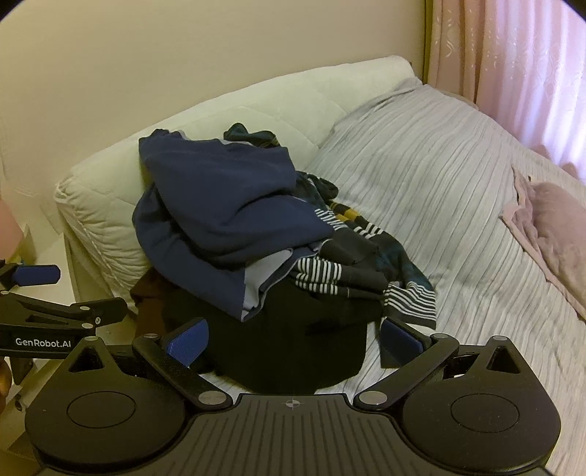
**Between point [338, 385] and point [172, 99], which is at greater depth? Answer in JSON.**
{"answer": "point [172, 99]"}

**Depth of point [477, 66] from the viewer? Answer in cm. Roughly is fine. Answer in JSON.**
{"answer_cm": 105}

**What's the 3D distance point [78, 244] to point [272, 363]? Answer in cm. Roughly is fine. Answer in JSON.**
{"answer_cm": 64}

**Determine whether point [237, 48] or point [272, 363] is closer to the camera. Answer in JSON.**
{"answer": "point [272, 363]"}

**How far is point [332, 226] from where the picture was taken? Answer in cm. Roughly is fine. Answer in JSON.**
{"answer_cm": 51}

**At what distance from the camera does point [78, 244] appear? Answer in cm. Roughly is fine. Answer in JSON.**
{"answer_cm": 60}

